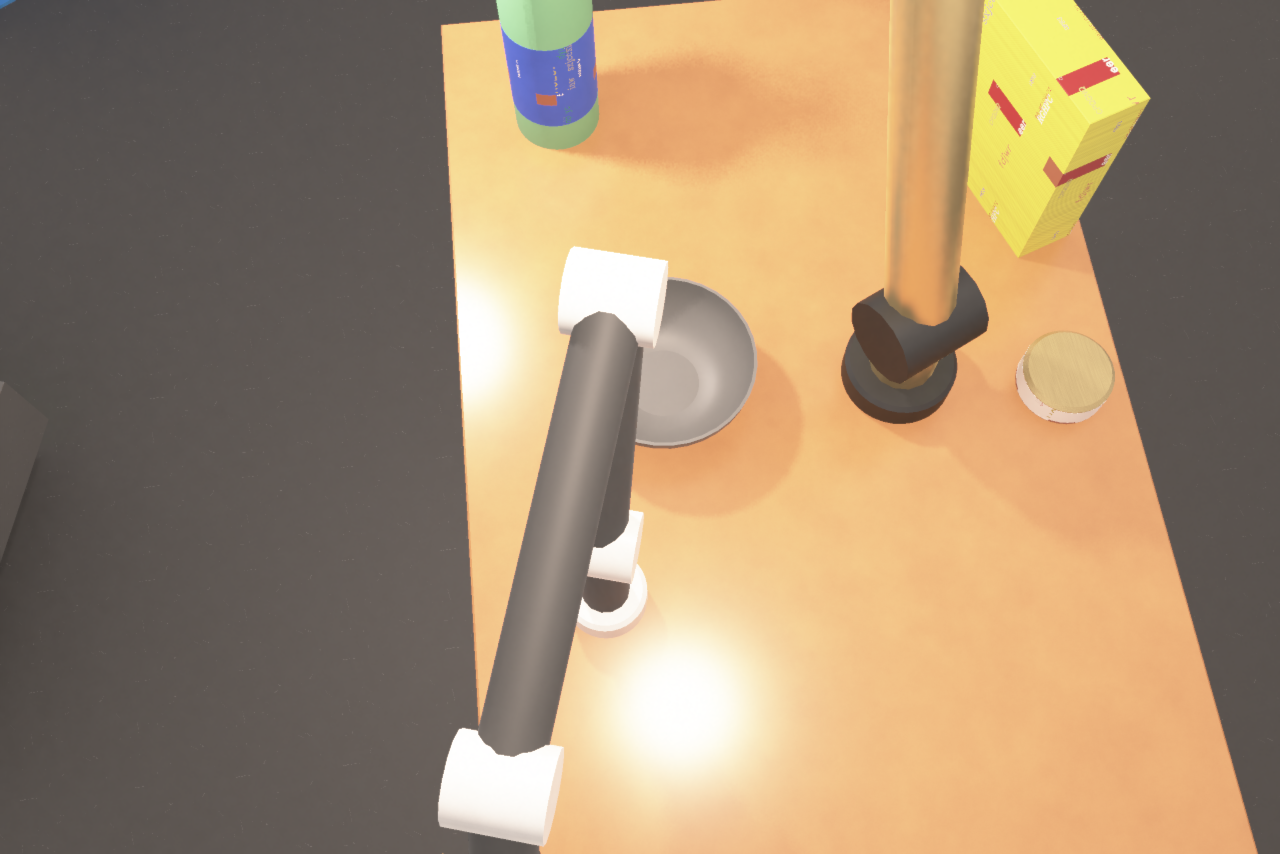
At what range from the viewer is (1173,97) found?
2.440m

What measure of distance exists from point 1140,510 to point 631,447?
0.542m

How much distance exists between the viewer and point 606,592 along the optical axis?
997 millimetres

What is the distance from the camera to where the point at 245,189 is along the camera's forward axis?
237.8cm

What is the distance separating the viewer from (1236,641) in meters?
2.023

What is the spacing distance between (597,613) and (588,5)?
551mm

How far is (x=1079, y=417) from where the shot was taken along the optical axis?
1141 millimetres

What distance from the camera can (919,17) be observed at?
79.0 cm

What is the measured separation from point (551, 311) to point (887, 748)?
0.515m

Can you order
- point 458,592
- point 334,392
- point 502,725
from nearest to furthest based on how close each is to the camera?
point 502,725 → point 458,592 → point 334,392

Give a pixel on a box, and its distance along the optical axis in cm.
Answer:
[1045,118], 108.1 cm

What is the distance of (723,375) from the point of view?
116.8 cm

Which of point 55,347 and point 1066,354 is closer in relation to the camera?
point 1066,354

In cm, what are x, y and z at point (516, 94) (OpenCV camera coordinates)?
(-12.3, -33.2, 122.7)

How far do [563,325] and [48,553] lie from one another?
1.673 m

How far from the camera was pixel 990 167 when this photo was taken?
1.203 metres

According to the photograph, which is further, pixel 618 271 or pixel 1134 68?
pixel 1134 68

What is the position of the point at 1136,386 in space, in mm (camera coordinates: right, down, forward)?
(889, -72, 2201)
